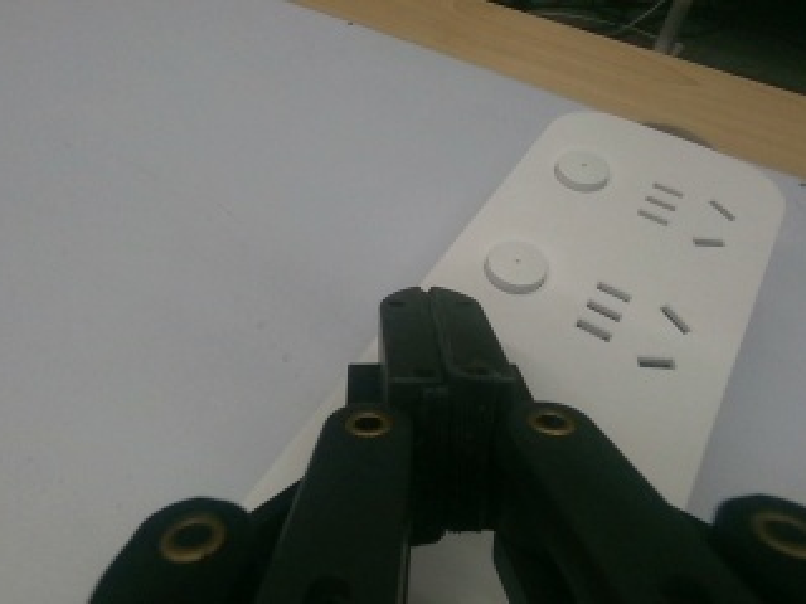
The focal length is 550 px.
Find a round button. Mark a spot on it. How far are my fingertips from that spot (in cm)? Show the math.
Where the fingertips would meet: at (407, 333), depth ≈ 11.2 cm
Round button: at (515, 265), depth ≈ 12.9 cm
Forward = object depth − fingertip depth = 12.9 − 11.2 = 1.7 cm
Right of the fingertips ≈ 2.7 cm
Down from the fingertips ≈ -1.5 cm
Straight-line distance = √(forward² + right² + down²) = √(1.7² + 2.7² + (-1.5)²) = 3.5 cm
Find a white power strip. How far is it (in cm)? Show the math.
Position in the image: (608, 257)
Edges: (510, 175), (737, 354)
Apparent size = √((737 − 510)² + (354 − 175)²) = 289 px
Physical size ≈ 7.0 cm
Distance from the camera = focal length × physical size / apparent size = 550 × 7.0 / 289 = 13.3 cm
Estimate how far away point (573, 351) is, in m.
0.118
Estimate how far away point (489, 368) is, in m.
0.076
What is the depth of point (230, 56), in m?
0.245
